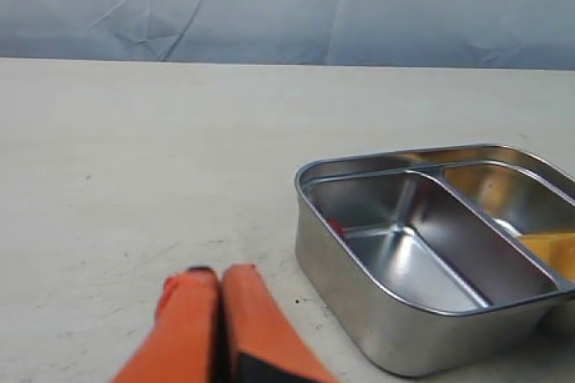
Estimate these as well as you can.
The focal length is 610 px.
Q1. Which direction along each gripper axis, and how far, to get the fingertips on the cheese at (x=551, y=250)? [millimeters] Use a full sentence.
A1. The gripper should go 222 mm to the right, 134 mm down and 260 mm forward.

